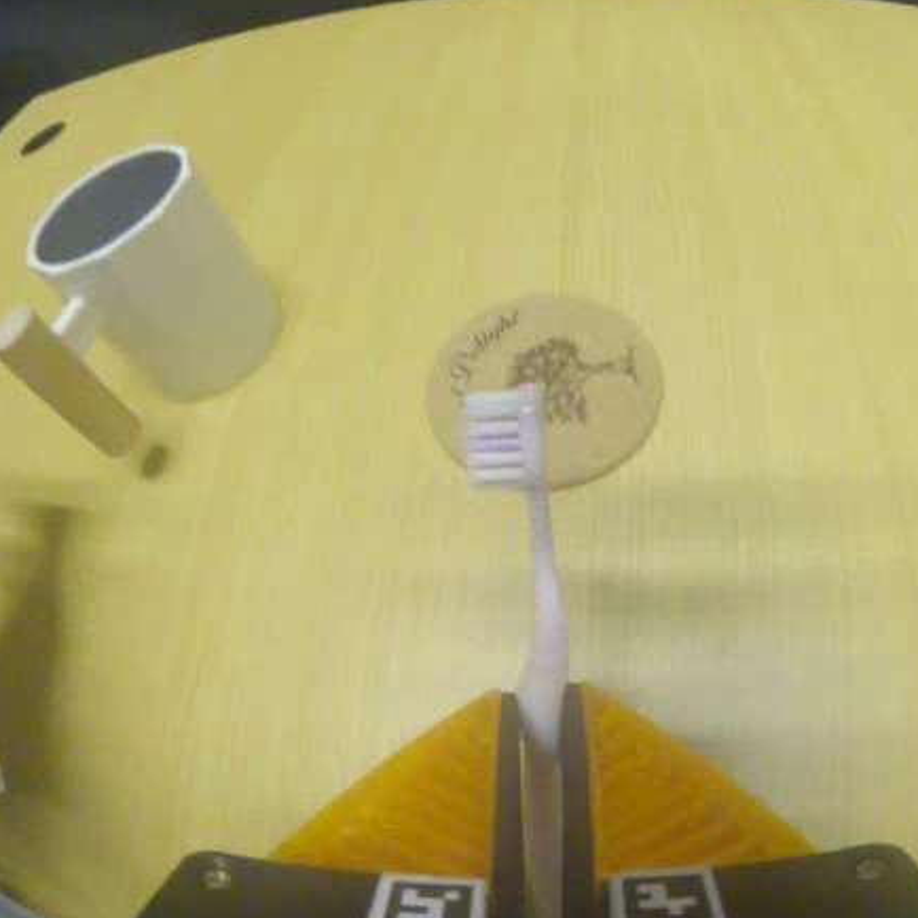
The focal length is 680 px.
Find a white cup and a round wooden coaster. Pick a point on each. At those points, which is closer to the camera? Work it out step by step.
White cup: at (136, 248), depth ≈ 19.5 cm
Round wooden coaster: at (548, 339), depth ≈ 26.4 cm
Comparison: 19.5 < 26.4
Closer to the camera: white cup
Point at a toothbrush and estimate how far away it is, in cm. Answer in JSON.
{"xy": [502, 417], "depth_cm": 14.9}
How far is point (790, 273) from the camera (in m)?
0.279
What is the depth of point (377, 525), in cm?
23.4
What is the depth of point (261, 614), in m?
0.219
